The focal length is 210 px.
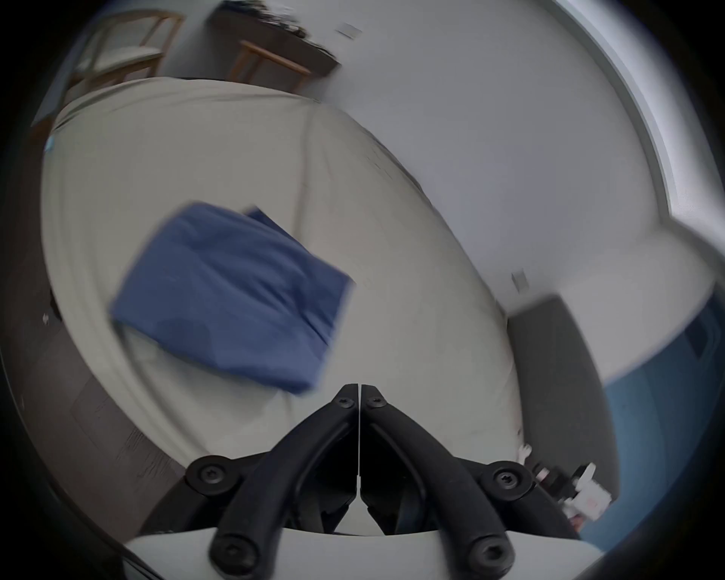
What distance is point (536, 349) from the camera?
1055 mm

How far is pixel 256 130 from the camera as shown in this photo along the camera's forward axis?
1.301 feet

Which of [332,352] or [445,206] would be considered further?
[445,206]

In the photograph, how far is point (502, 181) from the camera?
40.67 inches

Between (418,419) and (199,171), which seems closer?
(199,171)

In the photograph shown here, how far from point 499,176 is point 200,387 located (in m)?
1.55

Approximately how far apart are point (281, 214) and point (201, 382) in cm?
29.8

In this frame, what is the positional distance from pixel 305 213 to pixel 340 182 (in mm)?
237

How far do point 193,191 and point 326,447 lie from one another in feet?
1.18

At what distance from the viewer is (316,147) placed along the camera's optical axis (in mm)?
581

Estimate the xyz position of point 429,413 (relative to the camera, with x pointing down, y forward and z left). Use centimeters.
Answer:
(26.9, 41.1, -14.6)

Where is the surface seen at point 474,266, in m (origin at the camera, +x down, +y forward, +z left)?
(-0.176, 1.412, -0.804)

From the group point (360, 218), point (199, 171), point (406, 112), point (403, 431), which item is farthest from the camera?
point (406, 112)

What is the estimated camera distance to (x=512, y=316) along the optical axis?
142.3 centimetres

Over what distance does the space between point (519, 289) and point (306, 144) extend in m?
1.65

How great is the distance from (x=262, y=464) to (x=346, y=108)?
64.18 inches

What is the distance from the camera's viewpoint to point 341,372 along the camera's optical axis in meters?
0.31

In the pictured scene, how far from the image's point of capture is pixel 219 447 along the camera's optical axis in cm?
14.7

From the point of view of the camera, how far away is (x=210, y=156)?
0.904 ft

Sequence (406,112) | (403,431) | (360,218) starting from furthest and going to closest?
(406,112) → (360,218) → (403,431)

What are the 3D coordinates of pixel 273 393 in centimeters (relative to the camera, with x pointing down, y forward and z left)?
(12.0, 22.1, 10.5)

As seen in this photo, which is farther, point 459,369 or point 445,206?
point 445,206

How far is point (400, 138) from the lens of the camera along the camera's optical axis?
1.11 meters
